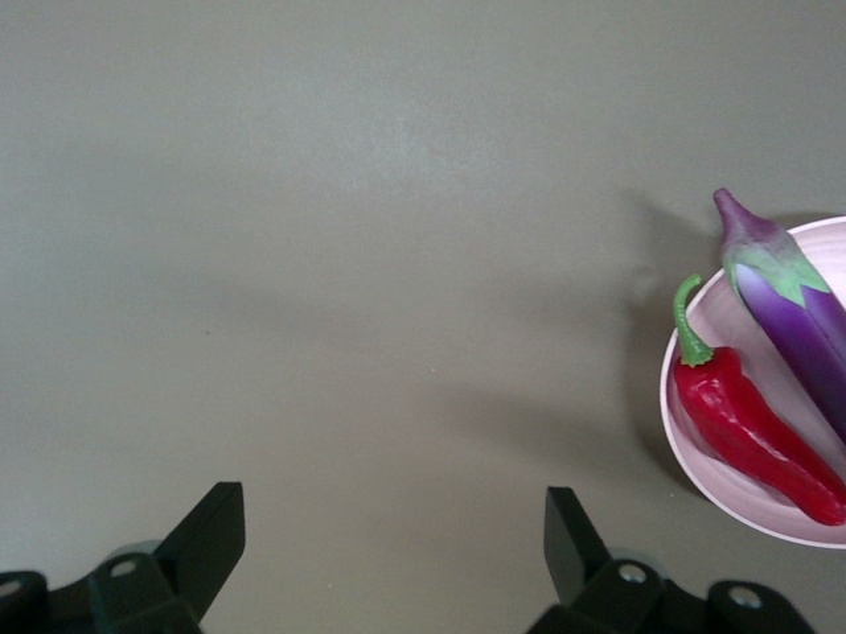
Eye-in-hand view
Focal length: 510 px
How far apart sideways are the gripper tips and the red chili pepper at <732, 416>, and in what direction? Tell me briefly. Best guess: 0.186m to the right.
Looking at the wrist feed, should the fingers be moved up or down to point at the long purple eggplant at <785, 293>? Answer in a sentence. Shift up, then it points at the long purple eggplant at <785, 293>.
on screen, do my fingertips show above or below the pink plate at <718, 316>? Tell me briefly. In the photo, the fingertips are below the pink plate at <718, 316>.
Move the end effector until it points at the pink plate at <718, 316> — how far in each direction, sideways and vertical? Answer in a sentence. I'd say 0.190m to the right and 0.053m up.
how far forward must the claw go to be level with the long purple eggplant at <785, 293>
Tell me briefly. Estimated 0.099m.
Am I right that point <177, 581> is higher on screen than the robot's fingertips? No.
